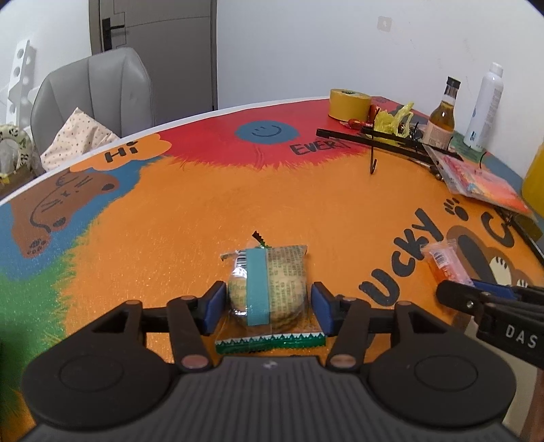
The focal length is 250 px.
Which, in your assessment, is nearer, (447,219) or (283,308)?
(283,308)

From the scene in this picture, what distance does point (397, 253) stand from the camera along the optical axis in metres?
0.201

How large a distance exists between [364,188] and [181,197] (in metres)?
0.197

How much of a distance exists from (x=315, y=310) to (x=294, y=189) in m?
0.151

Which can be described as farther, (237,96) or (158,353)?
(237,96)

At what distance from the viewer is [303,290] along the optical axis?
0.143 metres

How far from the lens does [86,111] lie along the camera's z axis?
65.3 centimetres

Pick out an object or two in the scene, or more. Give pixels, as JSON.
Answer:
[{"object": "clear-wrapped biscuit pack", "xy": [269, 282]}]

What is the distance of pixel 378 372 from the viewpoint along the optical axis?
5.3 cm

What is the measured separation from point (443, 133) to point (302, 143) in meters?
0.257

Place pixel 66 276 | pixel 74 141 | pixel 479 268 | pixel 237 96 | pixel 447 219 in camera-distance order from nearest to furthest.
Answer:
1. pixel 66 276
2. pixel 479 268
3. pixel 447 219
4. pixel 74 141
5. pixel 237 96

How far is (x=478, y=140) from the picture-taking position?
1.392ft

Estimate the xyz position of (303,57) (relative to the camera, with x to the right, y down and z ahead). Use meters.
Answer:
(0.150, -0.746, 0.927)

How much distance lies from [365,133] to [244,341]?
369 mm

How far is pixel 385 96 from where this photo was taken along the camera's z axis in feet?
2.335

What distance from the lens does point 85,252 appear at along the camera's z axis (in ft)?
0.605

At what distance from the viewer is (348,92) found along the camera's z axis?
16.48 inches

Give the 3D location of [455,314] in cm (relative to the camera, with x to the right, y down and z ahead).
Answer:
(15.0, 7.0, 15.6)
